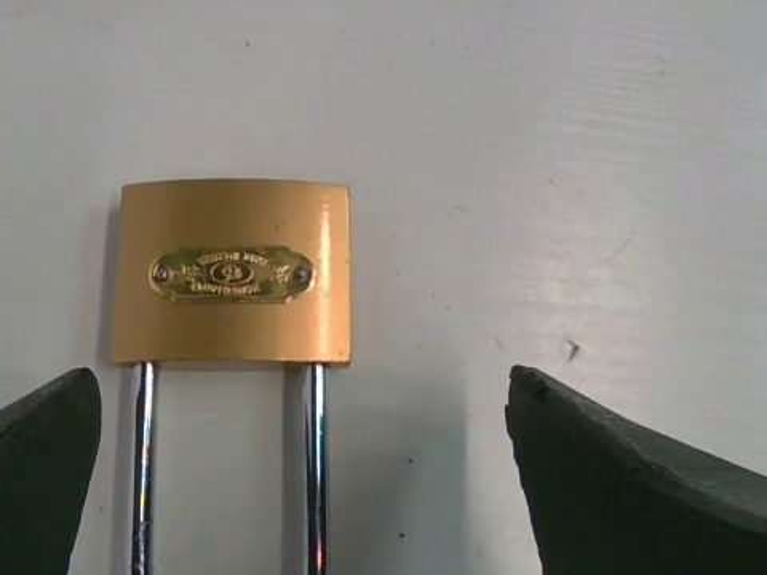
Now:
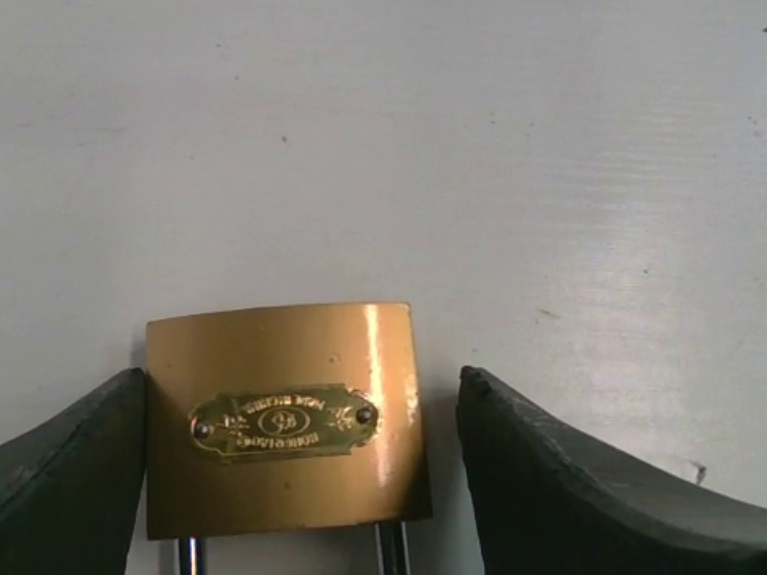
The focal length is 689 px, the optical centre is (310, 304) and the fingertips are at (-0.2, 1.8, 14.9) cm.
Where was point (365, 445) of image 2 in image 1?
[299, 297]
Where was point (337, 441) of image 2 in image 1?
[275, 292]
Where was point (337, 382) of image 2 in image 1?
[281, 245]
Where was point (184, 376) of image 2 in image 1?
[151, 231]
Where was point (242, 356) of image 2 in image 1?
[201, 218]
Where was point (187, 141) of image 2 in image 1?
[164, 39]
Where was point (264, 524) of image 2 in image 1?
[207, 354]
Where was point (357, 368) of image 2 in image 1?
[298, 235]
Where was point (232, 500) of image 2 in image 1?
[182, 333]
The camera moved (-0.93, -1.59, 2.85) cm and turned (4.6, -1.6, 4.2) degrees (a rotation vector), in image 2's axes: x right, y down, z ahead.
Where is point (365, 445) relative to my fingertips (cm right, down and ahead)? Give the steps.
In image 1: (299, 297)
Lens distortion: small
With the camera's turn undone = (299, 297) rotated by (-4.6, 1.6, -4.2) degrees = (320, 352)
Shift in y = 352 - 445 = -93 px
Pixels from centre = 352 - 304 = 48 px
Depth = (focal length × move down - pixels from centre × move ahead) / shift = (689 × (-1.59) - 48 × 2.85) / (-93) = (-1095.51 - 136.8) / (-93) = -1232.31 / (-93) = 13.3 cm
Right of the camera = (x - centre x) × depth / focal length = (365 - 310) × 13.3 / 689 = 1.1 cm
Down from the camera = (y - centre y) × depth / focal length = (445 - 304) × 13.3 / 689 = 2.7 cm
From the fingertips = (right, down, depth) - fingertips = (1.1, 2.7, 13.3) - (-0.2, 1.8, 14.9) = (1.3, 0.9, -1.6) cm
Between the fingers? yes
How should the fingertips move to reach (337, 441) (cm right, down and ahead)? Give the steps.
In image 1: (275, 292)
Lens distortion: small
With the camera's turn undone = (275, 292) rotated by (-4.6, 1.6, -4.2) degrees = (295, 349)
Shift in y = 349 - 441 = -92 px
Pixels from centre = 349 - 304 = 45 px
Depth = (focal length × move down - pixels from centre × move ahead) / shift = (689 × (-1.59) - 45 × 2.85) / (-92) = (-1095.51 - 128.25) / (-92) = -1223.76 / (-92) = 13.3 cm
Right of the camera = (x - centre x) × depth / focal length = (337 - 310) × 13.3 / 689 = 0.5 cm
Down from the camera = (y - centre y) × depth / focal length = (441 - 304) × 13.3 / 689 = 2.6 cm
From the fingertips = (right, down, depth) - fingertips = (0.5, 2.6, 13.3) - (-0.2, 1.8, 14.9) = (0.7, 0.8, -1.6) cm
Between the fingers? yes
